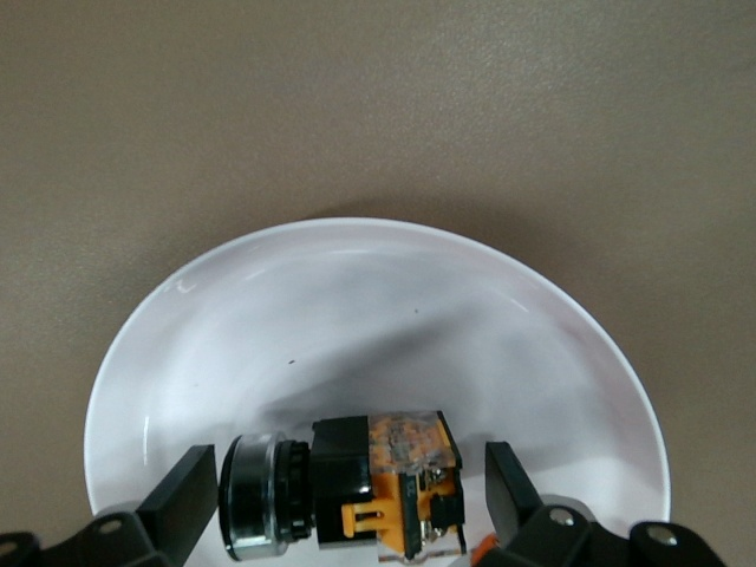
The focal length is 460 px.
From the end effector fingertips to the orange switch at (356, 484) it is 3.9 centimeters.
